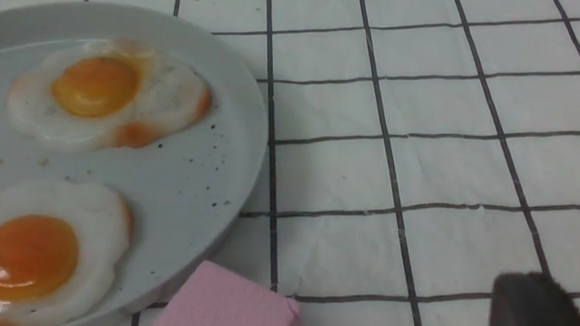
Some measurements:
extra depth of point (71, 56) over point (470, 216) = 6.8 centimetres
closest between point (30, 77) and point (387, 240) = point (387, 240)
point (134, 59) depth estimate = 36.1 centimetres
depth to point (489, 275) = 28.0 centimetres
point (69, 256) distance to camera = 28.1 centimetres
dist point (69, 256) to point (387, 240) = 11.6 centimetres
point (470, 216) to point (71, 56) straight line = 19.7 centimetres
